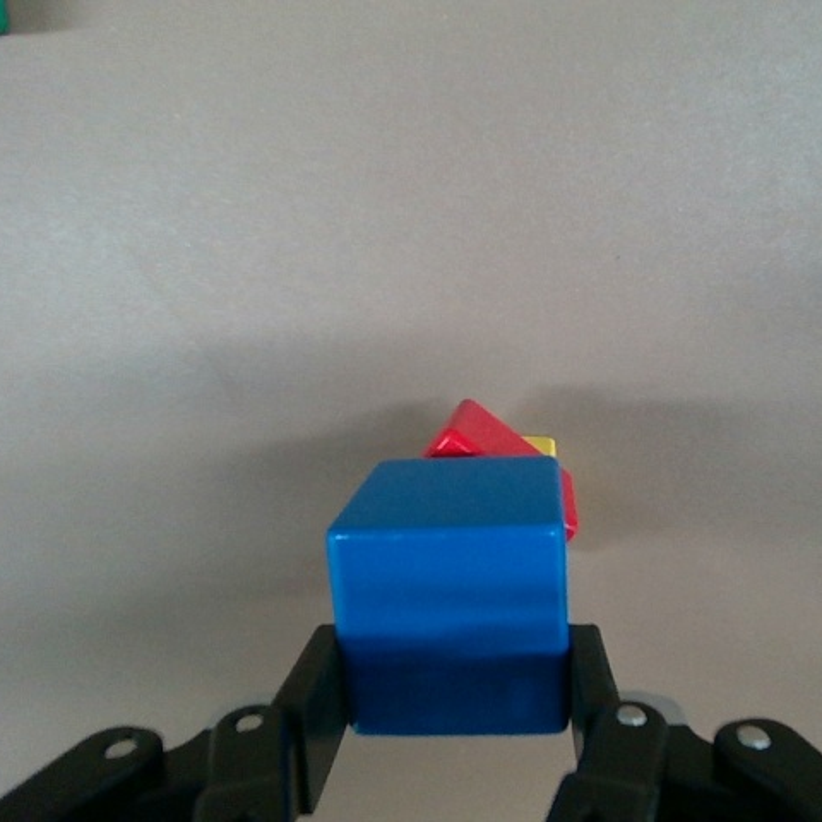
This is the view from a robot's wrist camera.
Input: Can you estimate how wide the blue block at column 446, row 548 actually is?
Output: Around 5.0 cm.
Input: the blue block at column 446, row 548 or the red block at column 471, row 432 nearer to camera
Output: The blue block.
